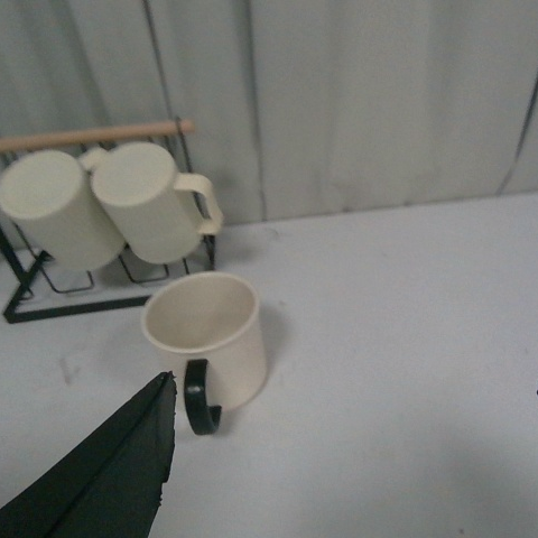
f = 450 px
### Should you shift left or right to be lined up with the cup at (202, 319)?
left

### In the approach direction, what's the distance between the fingertips and the cup at (202, 319) (cm)? Just the number.
26.9

